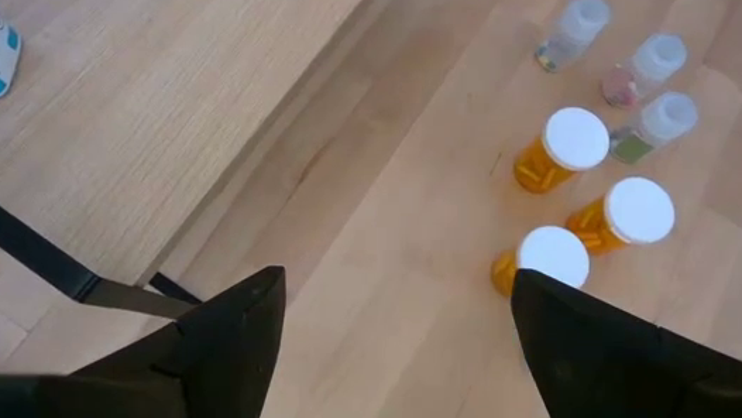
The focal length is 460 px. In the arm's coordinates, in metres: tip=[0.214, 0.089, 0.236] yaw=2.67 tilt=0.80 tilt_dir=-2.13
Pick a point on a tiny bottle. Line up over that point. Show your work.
Tiny bottle: pixel (584, 20)
Going straight down, the gripper lands at: (346, 385)
Offset right in the image ≈ 0.173 m
Offset up in the image ≈ 0.250 m
Image right, in the arm's axes = (cos(yaw), sin(yaw)) = (cos(2.67), sin(2.67)) = (-0.891, 0.454)
Image up, in the arm's axes = (-sin(yaw), cos(yaw)) = (-0.454, -0.891)
Move = offset right · image right + offset up · image up = 0.173 · (-0.891, 0.454) + 0.250 · (-0.454, -0.891) = (-0.268, -0.144) m
New position = tip + move = (0.214, 0.089) + (-0.268, -0.144) = (-0.054, -0.055) m
Distance to move = √((-0.268)² + (-0.144)²) = 0.304 m
Lined up before moving (within 0.02 m)? 0.304 ≥ 0.02, so no
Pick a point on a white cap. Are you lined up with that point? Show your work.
White cap: pixel (553, 253)
Going straight down, the gripper lands at: (346, 385)
Offset right in the image ≈ 0.123 m
Offset up in the image ≈ 0.069 m
Image right, in the arm's axes = (cos(yaw), sin(yaw)) = (cos(2.67), sin(2.67)) = (-0.891, 0.454)
Image up, in the arm's axes = (-sin(yaw), cos(yaw)) = (-0.454, -0.891)
Move = offset right · image right + offset up · image up = 0.123 · (-0.891, 0.454) + 0.069 · (-0.454, -0.891) = (-0.141, -0.006) m
New position = tip + move = (0.214, 0.089) + (-0.141, -0.006) = (0.073, 0.083) m
Distance to move = √((-0.141)² + (-0.006)²) = 0.141 m
Lined up (within 0.02 m)? 0.141 ≥ 0.02, so no
